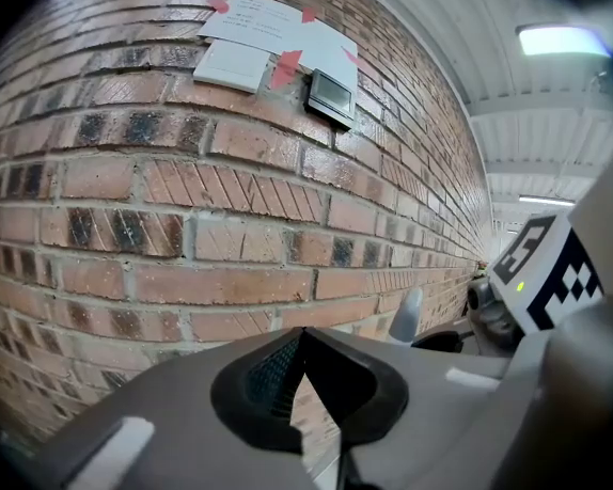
(1) Can you tell how far point (276, 266) is from the camera?
Solution: 21.5 cm
(2) Is it more than 30 cm from the camera to point (283, 269)? Answer yes or no.
Solution: no
(3) between point (403, 198) and point (327, 139) which is further from camera
Solution: point (403, 198)
